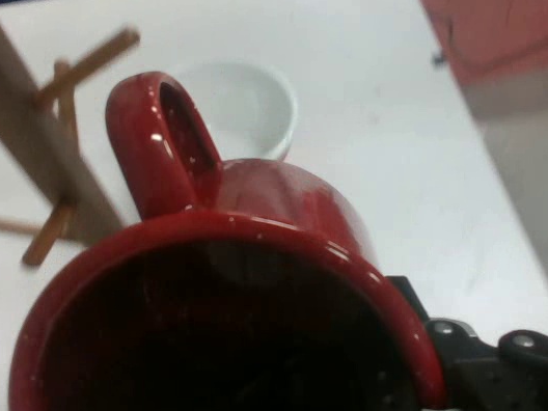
Find which of the point at (472, 57) and the point at (426, 38) lies farther from the camera. Answer in a sentence.

As for the point at (472, 57) and the point at (426, 38), the farther away is the point at (472, 57).

Depth of the bowl from the viewer? Tell me briefly.

The camera is separated from the bowl by 59 cm.

Can you estimate how far the point at (486, 101) is from the point at (512, 174)? Answer in a sentence.

The distance separating the point at (512, 174) and the point at (486, 101) is roughly 20 cm.

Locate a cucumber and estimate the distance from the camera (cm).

I can't tell, because I don't see any cucumber.

